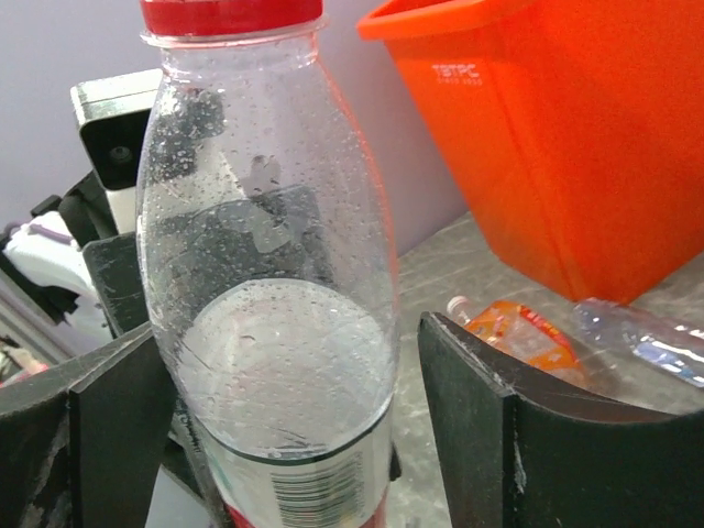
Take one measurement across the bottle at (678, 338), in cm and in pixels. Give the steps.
True size ≈ 5.1 cm
Edges: (667, 371), (685, 321)
Size in pixels = sqrt((685 - 667)^2 + (371 - 321)^2) = 53 px
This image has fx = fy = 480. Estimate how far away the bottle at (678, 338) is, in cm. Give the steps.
Distance = focal length * true size / size in pixels = 480 * 5.1 / 53 = 46.2 cm
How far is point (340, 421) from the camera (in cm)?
10.0
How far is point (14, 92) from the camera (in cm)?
60.6
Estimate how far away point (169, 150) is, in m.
0.085
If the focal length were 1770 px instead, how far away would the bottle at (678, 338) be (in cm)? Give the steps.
Distance = focal length * true size / size in pixels = 1770 * 5.1 / 53 = 170.3 cm
